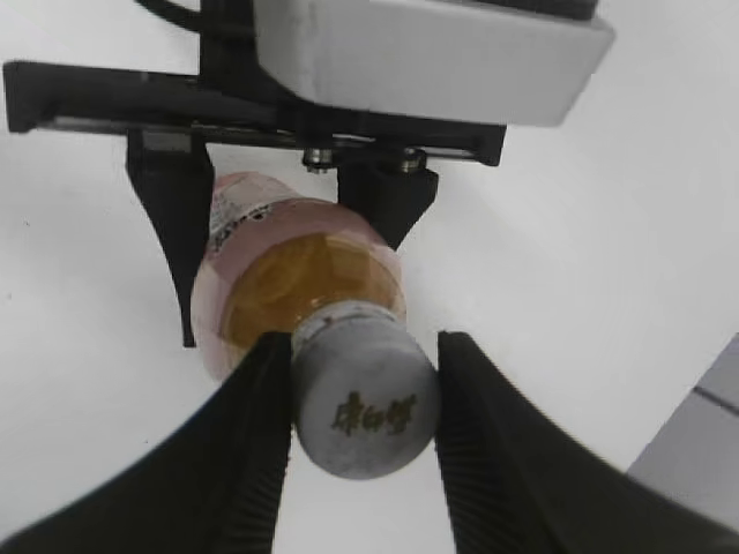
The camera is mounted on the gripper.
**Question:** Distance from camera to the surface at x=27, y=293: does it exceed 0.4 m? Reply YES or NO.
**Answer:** NO.

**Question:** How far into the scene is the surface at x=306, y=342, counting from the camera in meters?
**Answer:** 0.112 m.

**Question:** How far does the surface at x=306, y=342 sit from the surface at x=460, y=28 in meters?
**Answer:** 0.066 m.

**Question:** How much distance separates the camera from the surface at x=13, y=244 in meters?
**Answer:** 0.272 m.

